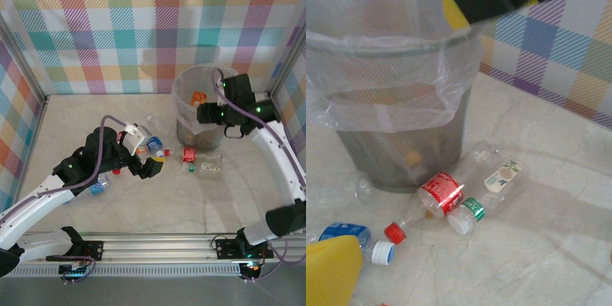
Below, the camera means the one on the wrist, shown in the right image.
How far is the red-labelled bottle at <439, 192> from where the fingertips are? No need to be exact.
Around 12 inches, I'd say.
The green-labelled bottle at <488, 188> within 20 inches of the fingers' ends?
Yes
